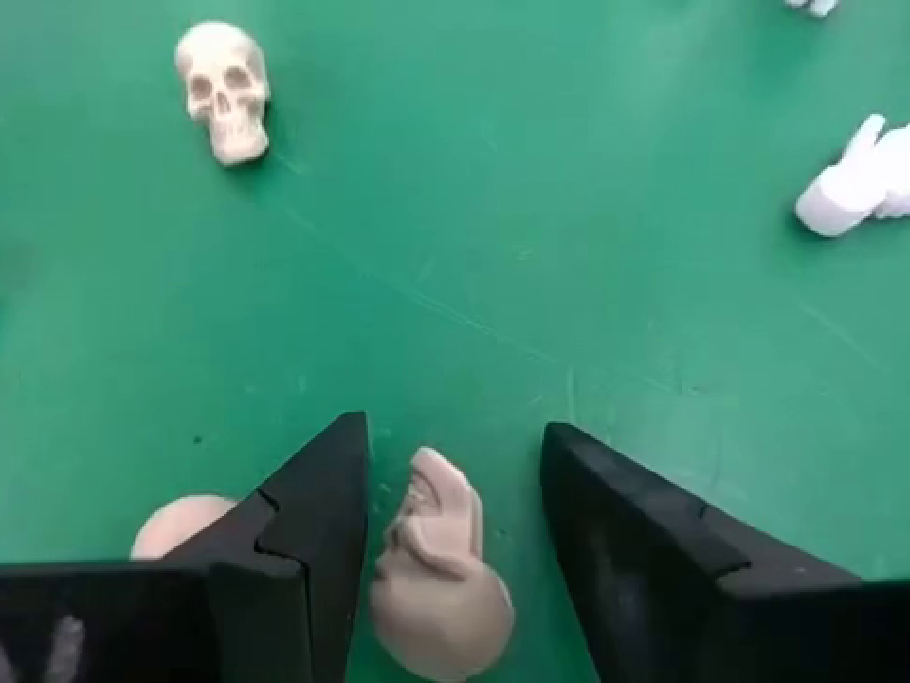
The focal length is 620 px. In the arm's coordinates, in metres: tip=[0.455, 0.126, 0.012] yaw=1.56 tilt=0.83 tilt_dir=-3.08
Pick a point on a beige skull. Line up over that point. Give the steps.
Beige skull: at (435, 558)
Where the gripper would land: (470, 448)
Error right in the image: about -0.006 m
Error up in the image: about -0.021 m
Image right, in the arm's axes = (cos(yaw), sin(yaw)) = (cos(1.56), sin(1.56)) = (0.011, 1.000)
Image up, in the arm's axes = (-sin(yaw), cos(yaw)) = (-1.000, 0.011)
Move = error right * image right + error up * image up = -0.006 * (0.011, 1.000) + (-0.021) * (-1.000, 0.011) = (0.021, -0.006) m
New position = tip + move = (0.455, 0.126) + (0.021, -0.006) = (0.476, 0.120) m
Distance to move = sqrt(0.021^2 + (-0.006)^2) = 0.022 m
Lined up already (within 0.02 m)? 0.022 >= 0.02, so no
